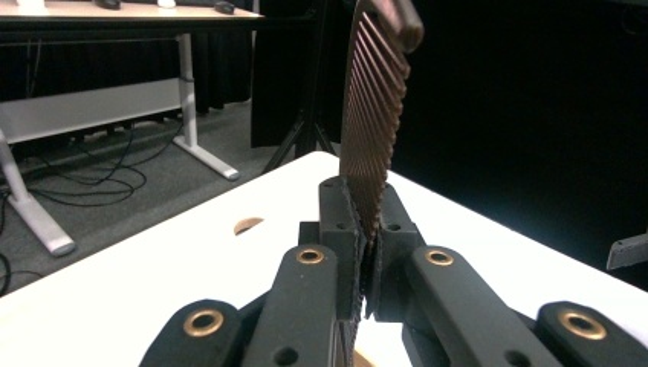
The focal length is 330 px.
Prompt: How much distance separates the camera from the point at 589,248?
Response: ~115.8cm.

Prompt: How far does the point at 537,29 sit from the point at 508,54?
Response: ~10.1cm.

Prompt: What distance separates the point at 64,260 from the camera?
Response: ~111.7cm.

